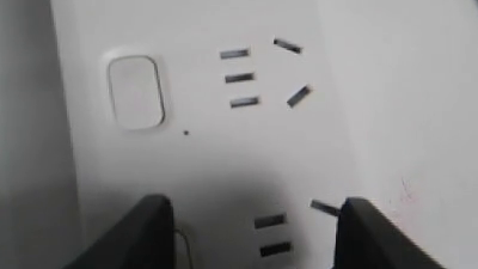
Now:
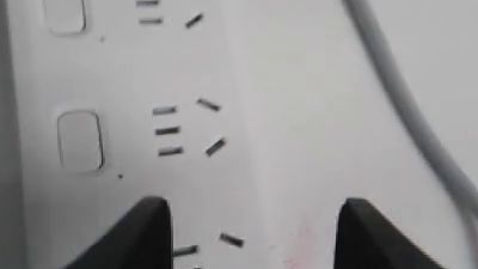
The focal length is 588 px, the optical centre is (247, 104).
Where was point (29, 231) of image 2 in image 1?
[81, 201]
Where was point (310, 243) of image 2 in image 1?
[412, 213]
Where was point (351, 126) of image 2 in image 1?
[453, 74]
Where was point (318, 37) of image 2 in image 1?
out of view
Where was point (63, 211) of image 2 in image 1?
[121, 175]
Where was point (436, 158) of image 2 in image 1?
out of view
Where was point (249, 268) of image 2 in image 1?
hidden
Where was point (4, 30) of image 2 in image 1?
out of view
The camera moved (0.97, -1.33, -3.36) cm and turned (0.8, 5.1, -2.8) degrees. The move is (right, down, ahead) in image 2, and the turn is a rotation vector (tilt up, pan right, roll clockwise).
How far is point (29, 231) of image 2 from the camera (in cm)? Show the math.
Match in image 1: (81, 201)
Lens distortion: small
With the camera's turn undone = (81, 201) rotated by (-0.8, -5.1, 2.8) degrees = (17, 203)
Disparity in y = 203 - 231 = -28 px
Pixels from centre = 203 - 104 = 99 px
Depth = (focal length * move down - pixels from centre * move ahead) / disparity = (588 * (-1.33) - 99 * (-3.36)) / (-28) = (-782.04 - (-332.64)) / (-28) = -449.4 / (-28) = 16.1 cm
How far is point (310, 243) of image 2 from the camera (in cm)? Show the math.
Match in image 1: (412, 213)
Lens distortion: small
With the camera's turn undone = (412, 213) rotated by (-0.8, -5.1, 2.8) degrees = (352, 226)
Disparity in x = 352 - 310 = 42 px
Pixels from centre = 352 - 247 = 105 px
Depth = (focal length * move right - pixels from centre * move ahead) / disparity = (588 * 0.97 - 105 * (-3.36)) / 42 = (570.36 - (-352.8)) / 42 = 923.16 / 42 = 22.0 cm
